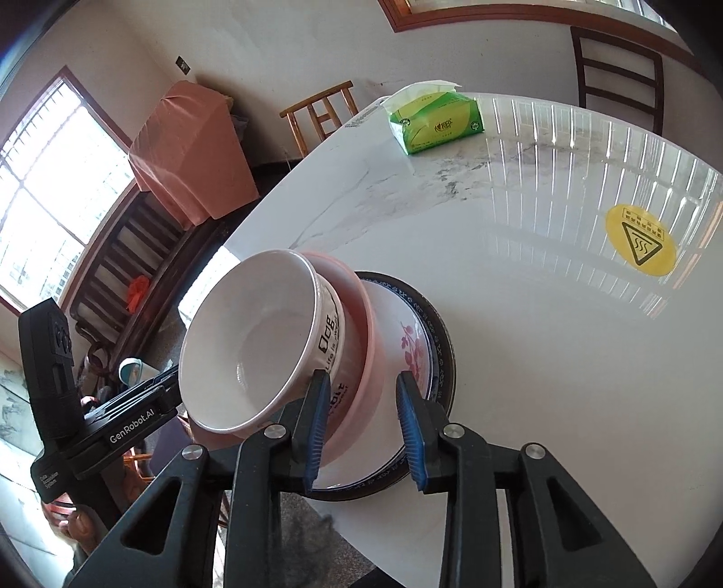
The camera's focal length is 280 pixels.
Where in the image can you see the marble table? Write N/A for anything that's not in the picture.
(542, 362)
At which pixel can you see a white bowl, and how far away, in inches? Write N/A for anything that's not in the picture.
(253, 344), 6.9 inches
Is there a green tissue pack in view?
yes
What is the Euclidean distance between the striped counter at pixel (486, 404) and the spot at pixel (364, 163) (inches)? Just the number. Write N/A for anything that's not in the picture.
N/A
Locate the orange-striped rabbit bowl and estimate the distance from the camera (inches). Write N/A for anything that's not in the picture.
N/A
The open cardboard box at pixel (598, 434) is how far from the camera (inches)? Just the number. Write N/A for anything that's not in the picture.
N/A
Of the spot at pixel (386, 521) and the spot at pixel (466, 301), which one is farther from the camera?
spot at pixel (466, 301)
